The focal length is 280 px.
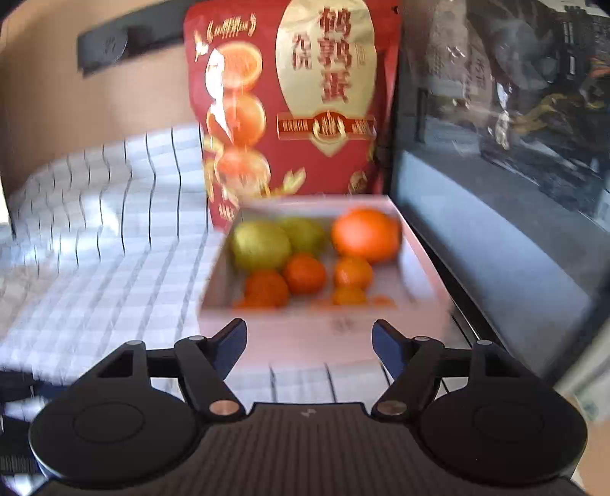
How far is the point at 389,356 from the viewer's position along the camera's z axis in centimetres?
10.1

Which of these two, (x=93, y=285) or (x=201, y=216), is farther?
(x=201, y=216)

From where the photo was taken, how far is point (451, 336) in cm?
24.6

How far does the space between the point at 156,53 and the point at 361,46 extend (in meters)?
0.308

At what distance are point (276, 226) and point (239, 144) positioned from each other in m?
0.120

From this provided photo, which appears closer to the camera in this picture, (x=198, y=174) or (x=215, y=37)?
(x=215, y=37)

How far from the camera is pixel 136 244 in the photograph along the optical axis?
387 mm

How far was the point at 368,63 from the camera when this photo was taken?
10.64 inches

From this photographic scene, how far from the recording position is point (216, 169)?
35.9cm

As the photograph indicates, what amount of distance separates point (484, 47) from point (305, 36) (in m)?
0.193

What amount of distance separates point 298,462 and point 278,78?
1.109ft

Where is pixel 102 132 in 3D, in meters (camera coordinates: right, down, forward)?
(-0.354, -0.215, 0.359)

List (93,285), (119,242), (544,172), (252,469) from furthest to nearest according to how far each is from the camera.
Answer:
(119,242)
(93,285)
(544,172)
(252,469)

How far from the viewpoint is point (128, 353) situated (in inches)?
2.86

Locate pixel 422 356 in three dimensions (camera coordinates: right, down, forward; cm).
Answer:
(3.5, 3.0, 7.8)

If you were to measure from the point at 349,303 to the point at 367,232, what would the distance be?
0.087 meters

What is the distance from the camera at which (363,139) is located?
31.3 centimetres

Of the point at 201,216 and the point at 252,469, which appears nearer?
the point at 252,469

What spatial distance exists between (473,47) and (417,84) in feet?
0.515

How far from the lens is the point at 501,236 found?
0.191m

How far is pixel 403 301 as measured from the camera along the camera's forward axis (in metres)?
0.289

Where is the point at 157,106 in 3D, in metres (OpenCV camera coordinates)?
(-0.239, -0.240, 0.358)

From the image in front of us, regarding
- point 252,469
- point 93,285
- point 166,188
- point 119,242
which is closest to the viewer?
point 252,469
